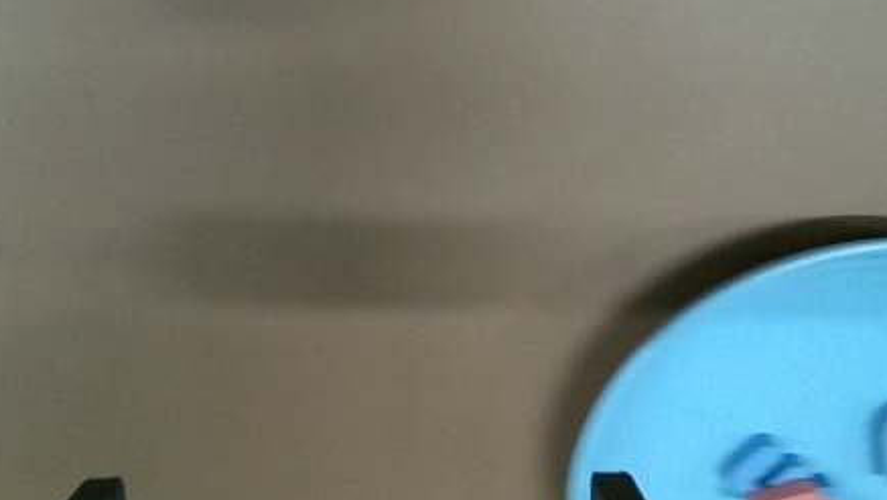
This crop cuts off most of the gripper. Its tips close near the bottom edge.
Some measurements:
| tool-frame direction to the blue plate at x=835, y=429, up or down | Down. |
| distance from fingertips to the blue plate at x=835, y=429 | 19.7 centimetres. |
